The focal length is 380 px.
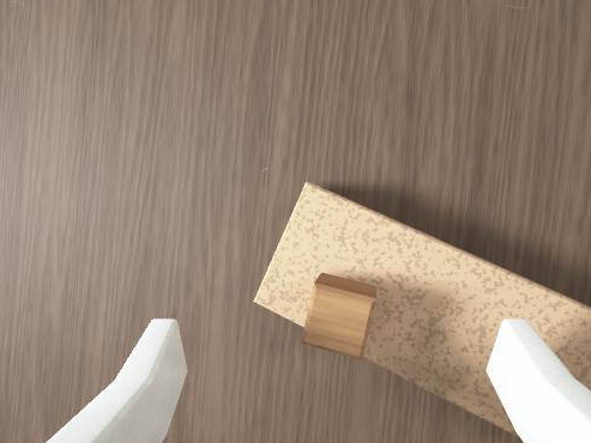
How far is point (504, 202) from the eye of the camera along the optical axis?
0.145 meters

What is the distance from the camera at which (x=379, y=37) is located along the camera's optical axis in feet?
0.495

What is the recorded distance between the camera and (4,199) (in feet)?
0.629

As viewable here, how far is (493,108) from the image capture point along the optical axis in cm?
14.3

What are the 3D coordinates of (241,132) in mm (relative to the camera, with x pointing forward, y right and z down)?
(165, -23, -39)

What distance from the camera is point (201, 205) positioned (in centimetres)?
17.0

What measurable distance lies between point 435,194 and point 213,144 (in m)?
0.097

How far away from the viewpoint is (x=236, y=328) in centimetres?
17.0

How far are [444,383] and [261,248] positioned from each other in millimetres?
86

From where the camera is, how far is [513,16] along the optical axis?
140 millimetres

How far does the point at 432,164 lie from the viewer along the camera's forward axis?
149mm

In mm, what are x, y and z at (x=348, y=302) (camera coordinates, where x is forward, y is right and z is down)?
(116, 16, 24)
